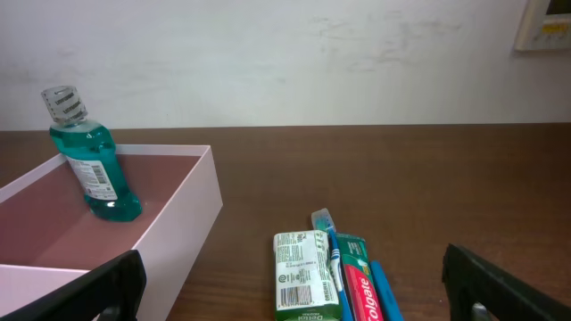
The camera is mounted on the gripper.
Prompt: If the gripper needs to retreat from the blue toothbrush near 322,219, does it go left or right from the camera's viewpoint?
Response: left

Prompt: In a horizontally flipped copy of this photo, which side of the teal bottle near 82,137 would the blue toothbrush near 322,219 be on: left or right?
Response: left

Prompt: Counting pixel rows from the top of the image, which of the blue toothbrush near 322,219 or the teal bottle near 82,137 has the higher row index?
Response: the blue toothbrush

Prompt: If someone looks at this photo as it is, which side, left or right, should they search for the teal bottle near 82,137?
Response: left

